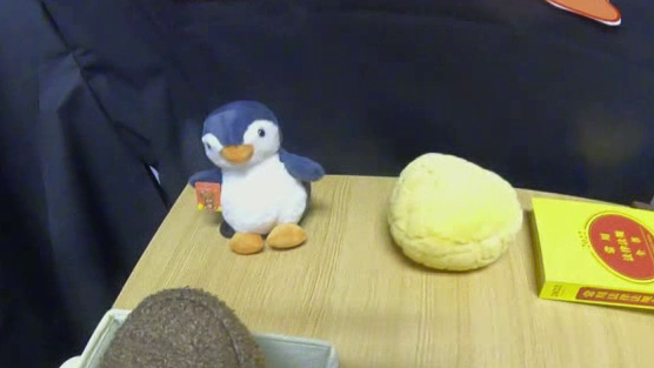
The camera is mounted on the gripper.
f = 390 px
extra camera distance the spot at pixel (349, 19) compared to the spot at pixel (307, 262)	85 mm
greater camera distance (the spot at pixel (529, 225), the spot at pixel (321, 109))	The spot at pixel (321, 109)
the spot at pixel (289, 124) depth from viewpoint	778 mm
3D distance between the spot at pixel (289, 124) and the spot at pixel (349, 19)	285 mm
